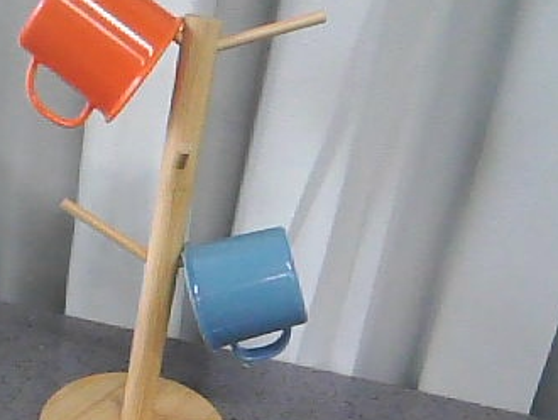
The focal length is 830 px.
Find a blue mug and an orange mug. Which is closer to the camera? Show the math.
Blue mug: pixel (244, 287), depth ≈ 50.9 cm
Orange mug: pixel (93, 29), depth ≈ 45.0 cm
Compare the depths: 45.0 < 50.9
Closer: orange mug
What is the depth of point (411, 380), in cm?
71.9
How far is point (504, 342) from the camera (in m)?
0.671
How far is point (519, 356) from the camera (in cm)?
67.4
